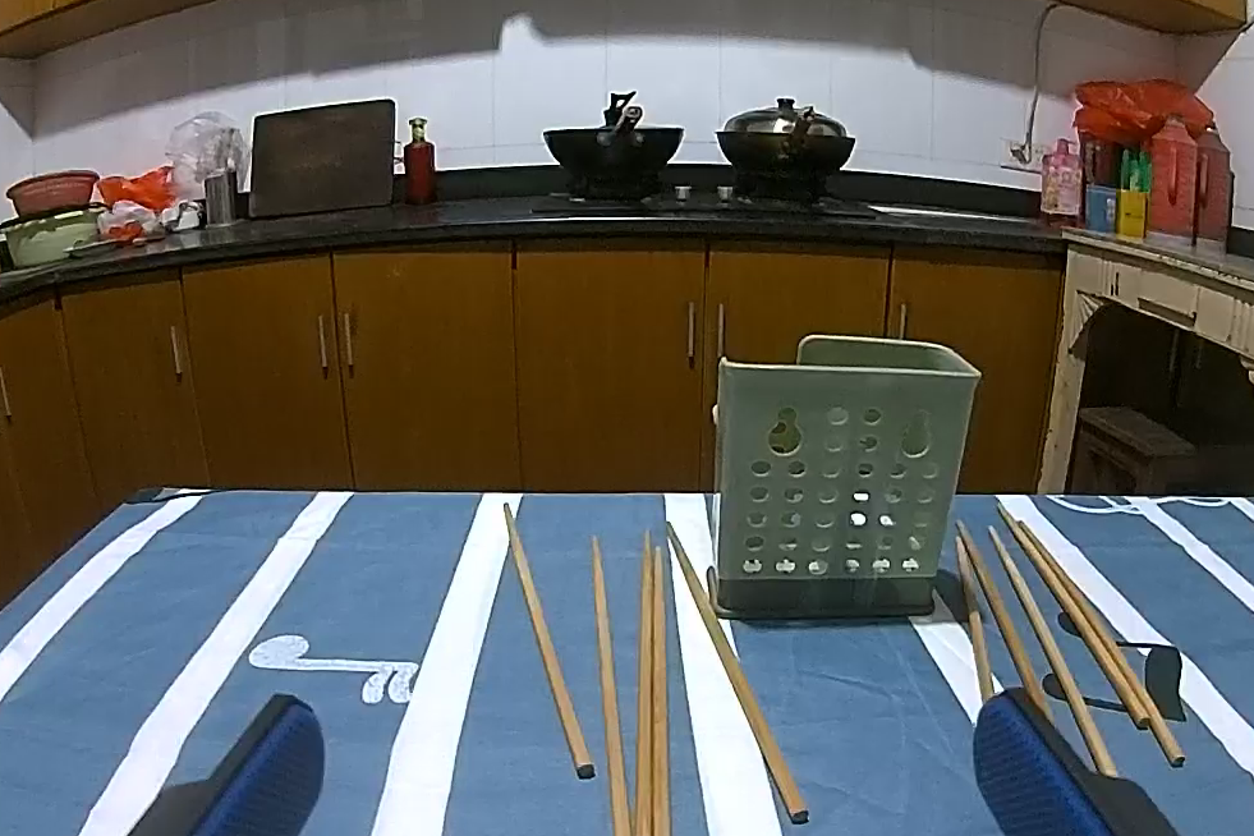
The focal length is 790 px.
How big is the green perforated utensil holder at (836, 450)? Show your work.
True span ≈ 15.7 cm
Edge pixels: (844, 616), (848, 336)
Span in pixels = √((848 - 844)² + (616 - 336)²) = 280 px
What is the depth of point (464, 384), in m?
1.572
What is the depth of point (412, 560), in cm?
47.6
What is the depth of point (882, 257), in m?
1.497
